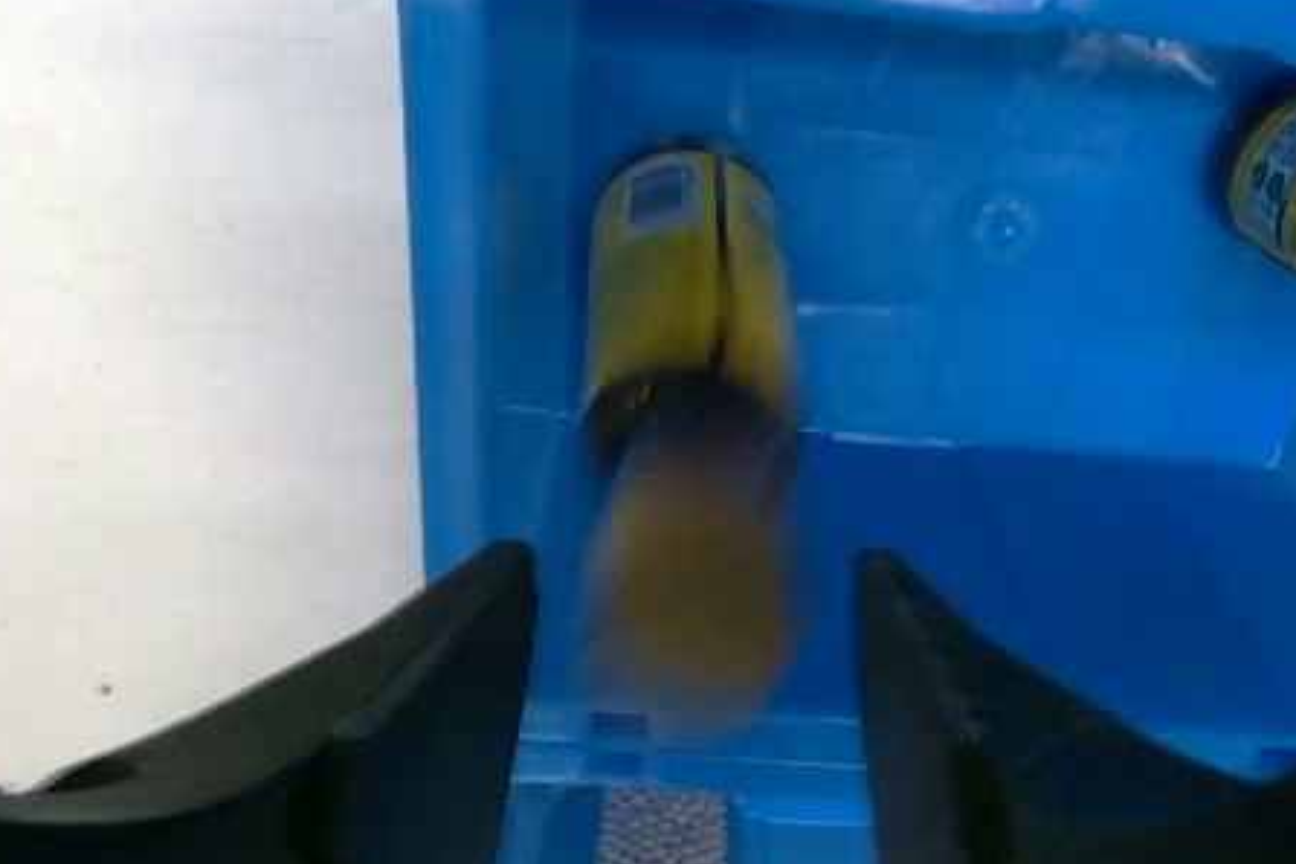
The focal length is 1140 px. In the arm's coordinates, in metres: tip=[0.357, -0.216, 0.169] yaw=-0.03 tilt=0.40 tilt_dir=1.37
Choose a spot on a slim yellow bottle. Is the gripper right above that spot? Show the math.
Slim yellow bottle: pixel (685, 302)
Spot straight below the gripper: (680, 419)
Error right in the picture ≈ 0.003 m
Error up in the picture ≈ 0.011 m
Picture right, in the arm's axes = (cos(yaw), sin(yaw)) = (cos(-0.03), sin(-0.03)) = (1.000, -0.030)
Picture up, in the arm's axes = (-sin(yaw), cos(yaw)) = (0.030, 1.000)
Move = error right × picture right + error up × picture up = 0.003 × (1.000, -0.030) + 0.011 × (0.030, 1.000) = (0.003, 0.011) m
Target = tip + move = (0.357, -0.216) + (0.003, 0.011) = (0.360, -0.205) m
Distance to move = √(0.003² + 0.011²) = 0.011 m
Lined up (within 0.02 m)? 0.011 < 0.02, so yes
